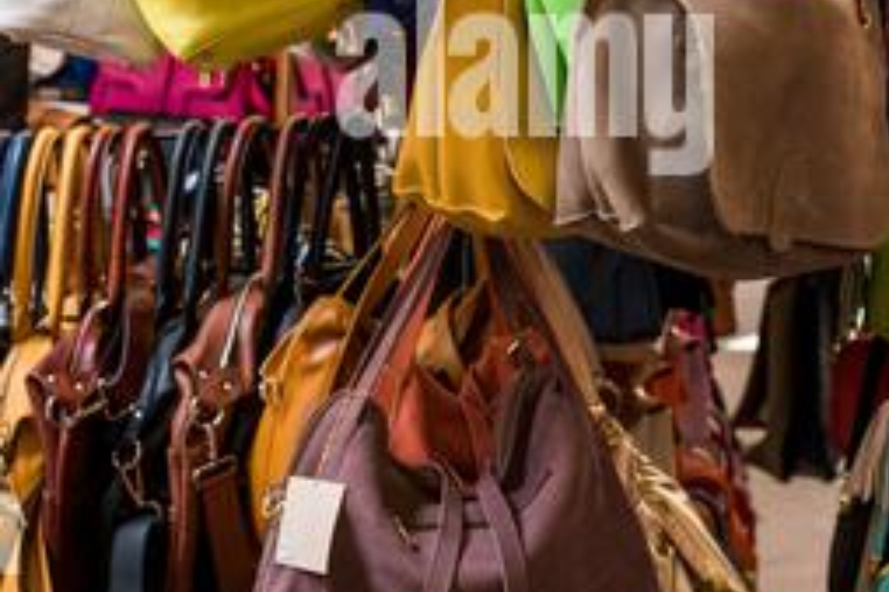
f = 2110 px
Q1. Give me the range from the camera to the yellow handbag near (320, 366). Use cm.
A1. 184.1cm

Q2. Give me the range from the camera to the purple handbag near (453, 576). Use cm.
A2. 166.9cm

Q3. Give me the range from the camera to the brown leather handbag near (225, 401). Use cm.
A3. 185.1cm

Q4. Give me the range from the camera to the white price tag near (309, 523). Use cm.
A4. 167.9cm

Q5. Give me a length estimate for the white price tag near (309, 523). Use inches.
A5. 2.9in

